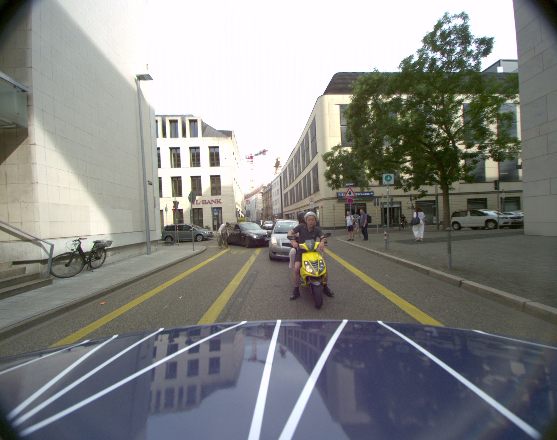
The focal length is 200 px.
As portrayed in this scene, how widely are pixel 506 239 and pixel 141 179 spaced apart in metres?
16.9

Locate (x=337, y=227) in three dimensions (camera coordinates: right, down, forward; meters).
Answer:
(7.60, 0.69, 25.90)

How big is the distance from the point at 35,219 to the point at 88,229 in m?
1.54

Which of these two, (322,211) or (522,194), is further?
(322,211)

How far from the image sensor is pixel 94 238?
681cm

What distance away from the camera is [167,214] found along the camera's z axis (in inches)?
955

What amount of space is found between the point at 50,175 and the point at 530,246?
15731 mm

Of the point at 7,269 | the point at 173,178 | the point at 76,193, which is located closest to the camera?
the point at 7,269

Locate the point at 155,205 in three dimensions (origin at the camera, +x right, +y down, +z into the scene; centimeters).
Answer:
(-676, -91, 1069)

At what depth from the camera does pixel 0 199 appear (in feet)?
16.5

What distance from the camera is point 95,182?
692 cm

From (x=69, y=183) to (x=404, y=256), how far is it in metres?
11.4

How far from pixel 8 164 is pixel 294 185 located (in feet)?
148

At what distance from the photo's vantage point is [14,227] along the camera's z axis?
200 inches

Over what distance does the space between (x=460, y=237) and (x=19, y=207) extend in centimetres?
1753

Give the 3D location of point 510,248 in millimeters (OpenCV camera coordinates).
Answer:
(8339, 951, 7074)

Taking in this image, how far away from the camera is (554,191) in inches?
308

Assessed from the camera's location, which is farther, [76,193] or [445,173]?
[445,173]

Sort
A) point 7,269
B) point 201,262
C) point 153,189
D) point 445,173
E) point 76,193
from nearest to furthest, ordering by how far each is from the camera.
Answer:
point 7,269, point 76,193, point 201,262, point 153,189, point 445,173

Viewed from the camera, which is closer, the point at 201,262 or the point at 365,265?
the point at 365,265

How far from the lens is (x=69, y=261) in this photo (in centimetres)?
561

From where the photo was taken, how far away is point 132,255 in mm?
8873

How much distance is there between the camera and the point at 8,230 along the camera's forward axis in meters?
5.04
